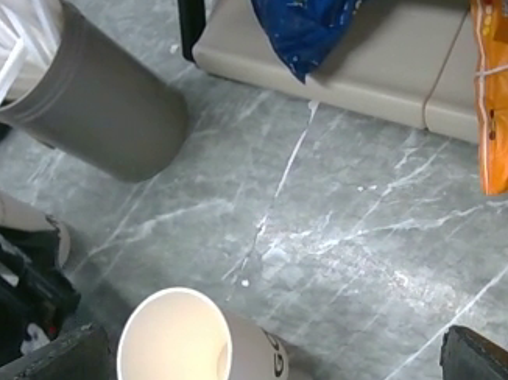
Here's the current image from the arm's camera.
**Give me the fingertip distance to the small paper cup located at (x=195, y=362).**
About 285mm.

